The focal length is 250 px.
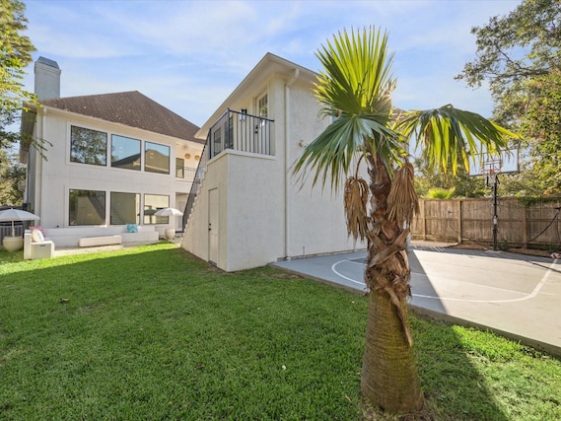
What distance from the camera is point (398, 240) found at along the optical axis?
201cm

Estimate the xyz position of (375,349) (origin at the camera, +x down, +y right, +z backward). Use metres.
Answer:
(1.22, 0.83, -2.17)

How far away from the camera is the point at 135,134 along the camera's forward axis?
15550 mm

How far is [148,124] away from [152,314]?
15629mm

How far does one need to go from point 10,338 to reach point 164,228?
543 inches

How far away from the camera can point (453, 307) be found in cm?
408

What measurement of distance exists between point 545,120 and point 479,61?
1188 centimetres

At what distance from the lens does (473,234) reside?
11.6m

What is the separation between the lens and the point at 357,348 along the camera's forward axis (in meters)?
3.10

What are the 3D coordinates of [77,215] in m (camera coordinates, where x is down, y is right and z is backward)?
(0.27, -11.07, -13.33)

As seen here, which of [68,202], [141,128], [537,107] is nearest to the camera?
[537,107]

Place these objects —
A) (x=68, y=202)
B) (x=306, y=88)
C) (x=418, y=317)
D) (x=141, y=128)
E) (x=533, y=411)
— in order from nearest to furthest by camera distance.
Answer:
(x=533, y=411)
(x=418, y=317)
(x=306, y=88)
(x=68, y=202)
(x=141, y=128)

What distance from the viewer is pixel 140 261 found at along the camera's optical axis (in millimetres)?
8711

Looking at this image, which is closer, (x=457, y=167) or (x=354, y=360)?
(x=457, y=167)

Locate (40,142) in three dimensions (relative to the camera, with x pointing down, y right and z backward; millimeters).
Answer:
(-3312, -11663, -11894)

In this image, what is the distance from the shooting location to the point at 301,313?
4.19m

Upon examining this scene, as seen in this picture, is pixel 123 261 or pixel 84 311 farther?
pixel 123 261

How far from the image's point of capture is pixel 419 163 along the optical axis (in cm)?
211

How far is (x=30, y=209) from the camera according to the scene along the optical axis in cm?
1386

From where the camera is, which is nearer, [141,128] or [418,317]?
[418,317]

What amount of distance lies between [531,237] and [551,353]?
9859mm

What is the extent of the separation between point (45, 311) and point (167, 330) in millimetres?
2752

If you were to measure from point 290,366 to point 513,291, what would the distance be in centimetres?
487
